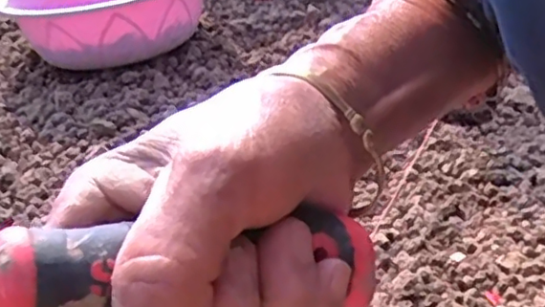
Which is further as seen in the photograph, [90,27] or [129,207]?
[90,27]

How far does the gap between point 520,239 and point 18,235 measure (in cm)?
56.6

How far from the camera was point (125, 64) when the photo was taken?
101.5cm

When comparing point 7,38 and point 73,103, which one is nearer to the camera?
point 73,103

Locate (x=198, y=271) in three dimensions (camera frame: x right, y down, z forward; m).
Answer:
(-0.018, 0.028, 0.152)

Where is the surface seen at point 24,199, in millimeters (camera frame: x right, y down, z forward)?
(-293, 54, 729)

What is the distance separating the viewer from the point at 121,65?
1018 millimetres

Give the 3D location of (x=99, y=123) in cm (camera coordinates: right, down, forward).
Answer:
(-23.9, -4.1, 86.3)

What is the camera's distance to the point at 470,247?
2.058 ft

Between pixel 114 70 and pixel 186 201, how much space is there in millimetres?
893

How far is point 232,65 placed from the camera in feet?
3.281

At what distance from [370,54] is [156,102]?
2.289 ft

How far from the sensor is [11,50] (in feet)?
3.714

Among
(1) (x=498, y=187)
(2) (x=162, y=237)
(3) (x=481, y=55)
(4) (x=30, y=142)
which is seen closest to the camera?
(2) (x=162, y=237)

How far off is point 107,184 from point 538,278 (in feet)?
1.657

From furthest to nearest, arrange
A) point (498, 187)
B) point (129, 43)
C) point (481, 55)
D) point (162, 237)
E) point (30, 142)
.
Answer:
point (129, 43) → point (30, 142) → point (498, 187) → point (481, 55) → point (162, 237)

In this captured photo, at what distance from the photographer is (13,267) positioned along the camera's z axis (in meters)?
0.148

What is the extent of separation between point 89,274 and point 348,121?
9.6cm

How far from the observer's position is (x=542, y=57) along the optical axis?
23.9cm

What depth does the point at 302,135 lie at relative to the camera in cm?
18.2

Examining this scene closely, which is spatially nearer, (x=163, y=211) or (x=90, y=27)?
(x=163, y=211)

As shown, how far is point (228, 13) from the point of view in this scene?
1223mm

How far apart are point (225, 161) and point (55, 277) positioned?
0.051m
